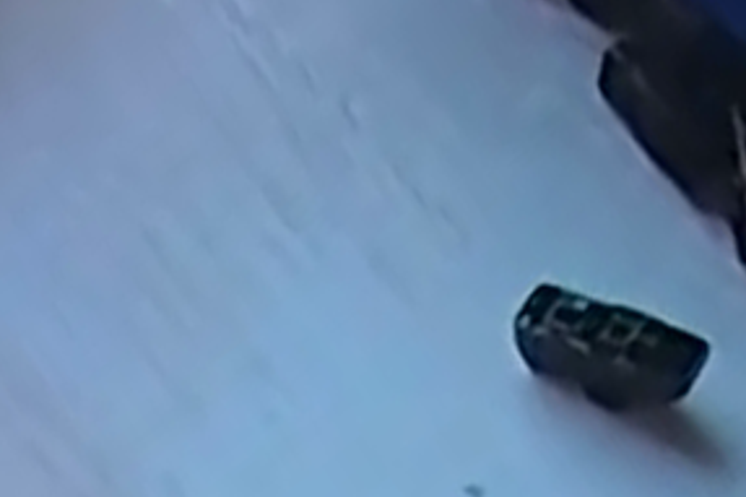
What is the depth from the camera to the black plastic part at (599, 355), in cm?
49.0
